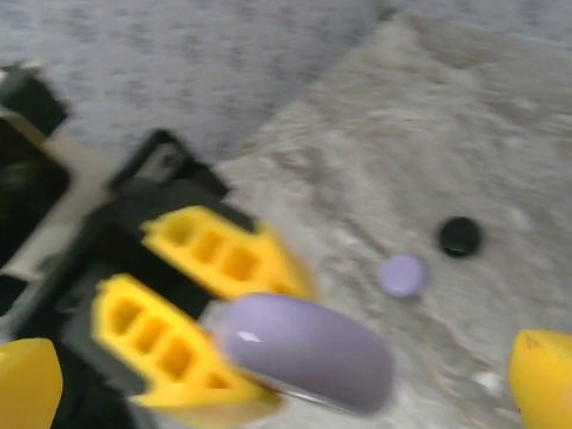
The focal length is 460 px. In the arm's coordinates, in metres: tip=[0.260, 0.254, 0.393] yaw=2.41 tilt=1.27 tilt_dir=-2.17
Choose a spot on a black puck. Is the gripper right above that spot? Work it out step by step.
Black puck: pixel (461, 238)
Where the gripper would land: (313, 387)
Error right in the picture ≈ 0.061 m
Error up in the picture ≈ 0.267 m
Picture right, in the arm's axes = (cos(yaw), sin(yaw)) = (cos(2.41), sin(2.41)) = (-0.744, 0.668)
Picture up, in the arm's axes = (-sin(yaw), cos(yaw)) = (-0.668, -0.744)
Move = error right × picture right + error up × picture up = 0.061 × (-0.744, 0.668) + 0.267 × (-0.668, -0.744) = (-0.224, -0.158) m
Goal = tip + move = (0.260, 0.254) + (-0.224, -0.158) = (0.036, 0.096) m
Length of the move = √((-0.224)² + (-0.158)²) = 0.274 m
Lined up (within 0.02 m)? 0.274 ≥ 0.02, so no
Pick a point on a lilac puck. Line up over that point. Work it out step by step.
Lilac puck: pixel (403, 273)
Where the gripper would land: (313, 387)
Error right in the picture ≈ -0.007 m (as if seen from straight overhead; perspective puts the point's pixel right of the landing spot)
Error up in the picture ≈ 0.243 m
Picture right, in the arm's axes = (cos(yaw), sin(yaw)) = (cos(2.41), sin(2.41)) = (-0.744, 0.668)
Picture up, in the arm's axes = (-sin(yaw), cos(yaw)) = (-0.668, -0.744)
Move = error right × picture right + error up × picture up = -0.007 × (-0.744, 0.668) + 0.243 × (-0.668, -0.744) = (-0.157, -0.185) m
Goal = tip + move = (0.260, 0.254) + (-0.157, -0.185) = (0.103, 0.069) m
Length of the move = √((-0.157)² + (-0.185)²) = 0.243 m
Lined up before moving (within 0.02 m)? 0.243 ≥ 0.02, so no
